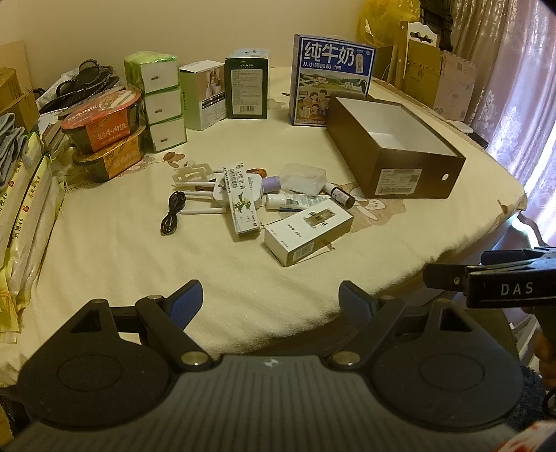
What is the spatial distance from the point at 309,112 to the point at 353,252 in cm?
49.1

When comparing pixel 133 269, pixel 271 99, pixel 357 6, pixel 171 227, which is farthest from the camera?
pixel 357 6

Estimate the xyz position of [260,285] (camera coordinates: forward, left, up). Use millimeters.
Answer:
(366, 14, -93)

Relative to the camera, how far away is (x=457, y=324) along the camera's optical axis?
2.68 inches

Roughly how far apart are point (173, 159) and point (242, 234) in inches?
12.42

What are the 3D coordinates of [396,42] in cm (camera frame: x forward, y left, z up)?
(114.9, -75.5, 107.0)

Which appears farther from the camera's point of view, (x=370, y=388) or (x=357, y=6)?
(x=357, y=6)

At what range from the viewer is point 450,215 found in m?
0.491

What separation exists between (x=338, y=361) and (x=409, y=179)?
520 millimetres

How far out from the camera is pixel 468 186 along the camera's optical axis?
585 mm

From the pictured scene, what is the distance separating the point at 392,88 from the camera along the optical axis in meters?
1.220

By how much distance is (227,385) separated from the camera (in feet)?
0.166

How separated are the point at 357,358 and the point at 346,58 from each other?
0.762 m

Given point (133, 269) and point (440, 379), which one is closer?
point (440, 379)

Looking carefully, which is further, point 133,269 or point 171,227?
point 171,227

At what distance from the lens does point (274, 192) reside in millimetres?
518

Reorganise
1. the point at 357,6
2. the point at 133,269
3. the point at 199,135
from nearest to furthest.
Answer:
the point at 133,269 < the point at 199,135 < the point at 357,6

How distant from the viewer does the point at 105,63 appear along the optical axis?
946mm

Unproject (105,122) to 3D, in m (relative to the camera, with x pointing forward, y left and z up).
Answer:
(0.452, 0.361, 0.214)

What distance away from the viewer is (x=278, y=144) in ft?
2.195

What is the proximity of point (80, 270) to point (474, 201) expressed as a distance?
0.909 meters

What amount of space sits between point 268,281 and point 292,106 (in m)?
0.575

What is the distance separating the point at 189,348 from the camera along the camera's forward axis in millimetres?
64
